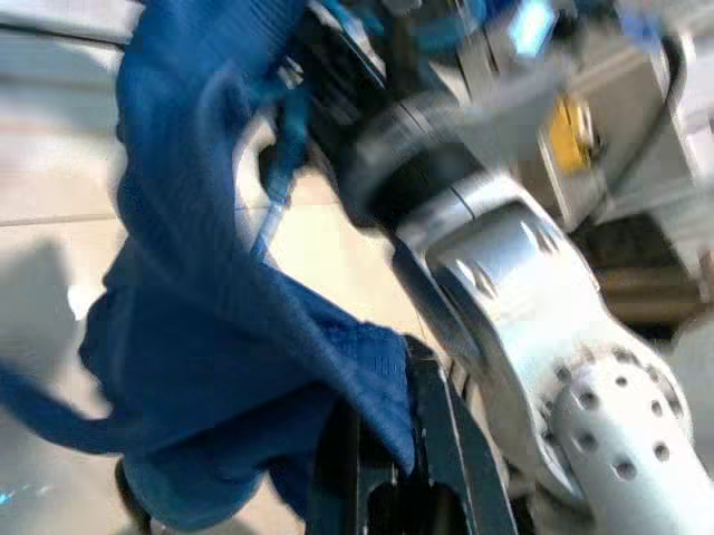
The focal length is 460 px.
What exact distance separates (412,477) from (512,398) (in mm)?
99

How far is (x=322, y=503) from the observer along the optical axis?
0.071m

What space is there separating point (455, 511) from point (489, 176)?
0.410 feet

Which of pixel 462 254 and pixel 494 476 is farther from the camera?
pixel 462 254

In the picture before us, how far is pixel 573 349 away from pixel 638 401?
0.025m

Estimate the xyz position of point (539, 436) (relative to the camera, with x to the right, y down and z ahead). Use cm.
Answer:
(6.1, 5.8, 15.2)

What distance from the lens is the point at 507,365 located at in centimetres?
15.2

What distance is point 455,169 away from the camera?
0.535 feet

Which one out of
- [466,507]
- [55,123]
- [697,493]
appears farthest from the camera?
[55,123]

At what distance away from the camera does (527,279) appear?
15.4cm

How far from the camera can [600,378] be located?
149mm

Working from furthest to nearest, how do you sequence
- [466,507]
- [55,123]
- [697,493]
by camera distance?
[55,123]
[697,493]
[466,507]

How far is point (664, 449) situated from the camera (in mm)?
145

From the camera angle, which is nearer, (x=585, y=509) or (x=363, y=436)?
(x=363, y=436)

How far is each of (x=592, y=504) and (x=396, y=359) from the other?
0.341 ft

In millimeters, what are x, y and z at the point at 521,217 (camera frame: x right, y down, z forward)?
(57, -17, 158)

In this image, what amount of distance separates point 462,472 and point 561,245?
112 millimetres

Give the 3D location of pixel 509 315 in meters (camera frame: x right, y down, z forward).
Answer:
(0.051, 0.017, 0.152)

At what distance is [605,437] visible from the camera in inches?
5.67

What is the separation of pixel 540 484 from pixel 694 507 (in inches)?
1.74

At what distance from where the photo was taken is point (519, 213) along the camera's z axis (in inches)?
6.25

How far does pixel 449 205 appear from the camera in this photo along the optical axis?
6.36 inches

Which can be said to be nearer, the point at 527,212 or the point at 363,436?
the point at 363,436
